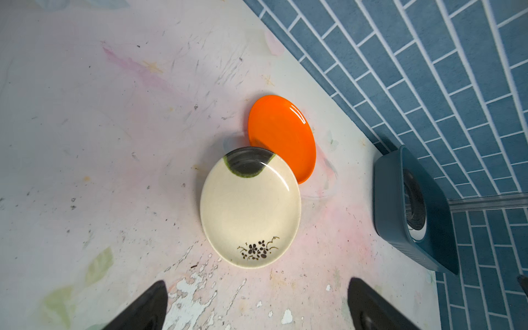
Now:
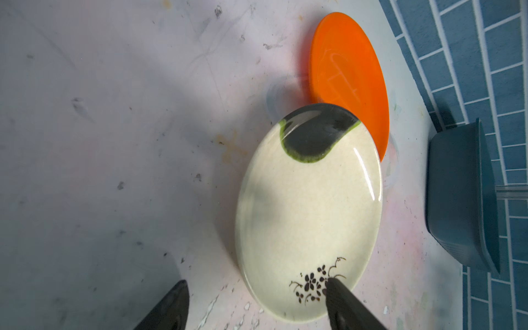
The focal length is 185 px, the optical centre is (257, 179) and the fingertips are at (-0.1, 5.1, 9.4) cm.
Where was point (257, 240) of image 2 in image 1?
[215, 218]
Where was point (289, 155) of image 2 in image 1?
[234, 173]
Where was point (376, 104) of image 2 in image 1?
[305, 142]
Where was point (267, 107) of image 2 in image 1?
[223, 149]
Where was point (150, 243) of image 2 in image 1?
[159, 213]
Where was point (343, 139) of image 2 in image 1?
[268, 165]
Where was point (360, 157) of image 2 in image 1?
[281, 174]
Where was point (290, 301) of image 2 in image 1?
[237, 256]
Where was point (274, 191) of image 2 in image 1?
[225, 192]
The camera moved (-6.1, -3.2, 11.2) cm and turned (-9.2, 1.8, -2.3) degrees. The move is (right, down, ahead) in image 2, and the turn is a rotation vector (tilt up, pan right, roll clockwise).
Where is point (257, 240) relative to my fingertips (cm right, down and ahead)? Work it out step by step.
In image 1: (215, 218)
Lens distortion: small
With the camera's turn undone = (215, 218) rotated by (9.2, -1.8, 2.3) degrees = (209, 186)
Parallax in y = 186 - 240 = -54 px
Pixels from centre = 186 - 179 = 7 px
Depth = (focal length * move down - pixels from centre * move ahead) / parallax = (185 * (-3.2) - 7 * 11.2) / (-54) = (-592 - 78.4) / (-54) = -670.4 / (-54) = 12.4 cm
Right of the camera ~ 0.0 cm
Down from the camera ~ 3.7 cm
From the fingertips = (right, down, depth) - fingertips = (0.0, 3.7, 12.4) - (-0.1, 5.1, 9.4) = (0.1, -1.4, 3.0) cm
If I closed now, would that point be between the fingertips? no
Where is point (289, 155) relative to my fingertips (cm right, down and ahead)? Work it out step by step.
In image 1: (234, 173)
Lens distortion: small
With the camera's turn undone = (234, 173) rotated by (9.2, -1.8, 2.3) degrees = (228, 142)
Parallax in x = 228 - 289 = -61 px
Pixels from centre = 228 - 257 = -29 px
Depth = (focal length * move right - pixels from centre * move ahead) / parallax = (185 * (-6.1) - (-29) * 11.2) / (-61) = (-1128.5 - (-324.8)) / (-61) = -803.7 / (-61) = 13.2 cm
Right of the camera = (x - centre x) * depth / focal length = (289 - 257) * 13.2 / 185 = 2.3 cm
Down from the camera = (y - centre y) * depth / focal length = (155 - 179) * 13.2 / 185 = -1.7 cm
From the fingertips = (right, down, depth) - fingertips = (2.3, -1.7, 13.2) - (-0.1, 5.1, 9.4) = (2.4, -6.8, 3.8) cm
If I closed now, would that point be between the fingertips? no
